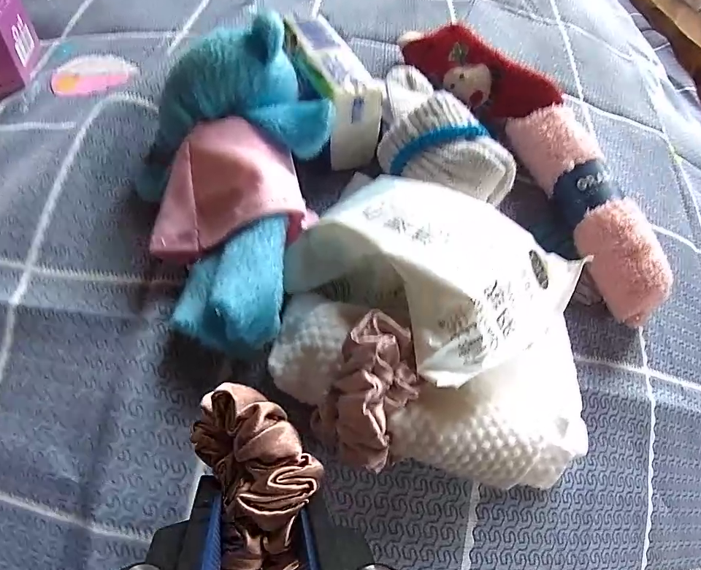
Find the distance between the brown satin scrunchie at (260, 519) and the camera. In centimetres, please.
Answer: The depth is 9.1 cm.
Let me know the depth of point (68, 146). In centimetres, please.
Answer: Somewhere near 21.8 cm.
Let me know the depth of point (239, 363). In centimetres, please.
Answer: 17.9 cm or so.
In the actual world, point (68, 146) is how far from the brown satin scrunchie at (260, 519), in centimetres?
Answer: Looks like 23.6 cm.
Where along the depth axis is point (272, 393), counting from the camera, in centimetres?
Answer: It's about 17.4 cm away.
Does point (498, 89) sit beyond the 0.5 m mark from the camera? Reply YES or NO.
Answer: NO.
